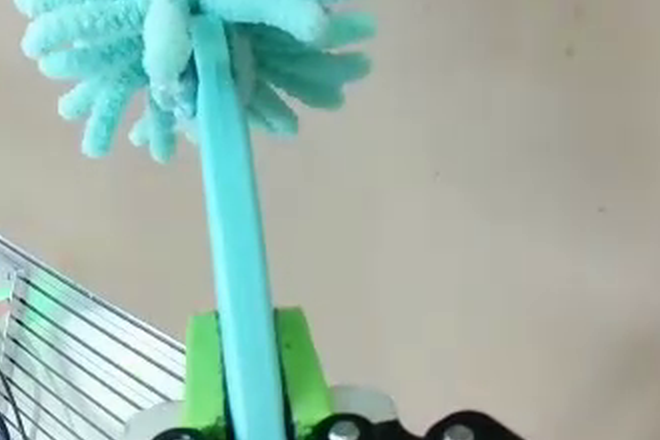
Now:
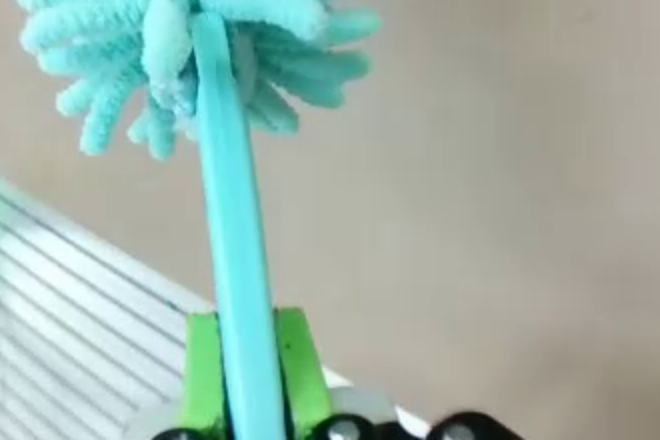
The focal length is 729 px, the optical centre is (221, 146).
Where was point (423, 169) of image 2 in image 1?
[438, 226]
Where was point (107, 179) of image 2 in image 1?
[147, 260]
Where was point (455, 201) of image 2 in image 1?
[471, 256]
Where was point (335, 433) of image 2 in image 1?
on the gripper
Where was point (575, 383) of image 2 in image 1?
[603, 432]
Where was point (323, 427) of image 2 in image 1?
on the gripper
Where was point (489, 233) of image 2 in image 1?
[507, 286]
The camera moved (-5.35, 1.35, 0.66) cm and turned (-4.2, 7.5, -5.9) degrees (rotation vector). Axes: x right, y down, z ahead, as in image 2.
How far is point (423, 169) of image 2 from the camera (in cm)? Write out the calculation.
Same point in image 1: (438, 226)
Lens distortion: too large to triangulate
Depth ≈ 43.7 cm
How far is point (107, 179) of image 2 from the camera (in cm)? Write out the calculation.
Same point in image 1: (147, 260)
Lens distortion: small
Without the rotation = (147, 260) rotated by (4.2, -7.5, 5.9) degrees = (41, 195)
Disparity in x = 41 - 107 = -66 px
Pixels from centre = 41 - 221 = -180 px
Depth = (focal length × move right - pixels from centre × move ahead) / disparity = (729 × (-5.35) - (-180) × 0.66) / (-66) = (-3900.15 - (-118.8)) / (-66) = -3781.35 / (-66) = 57.3 cm
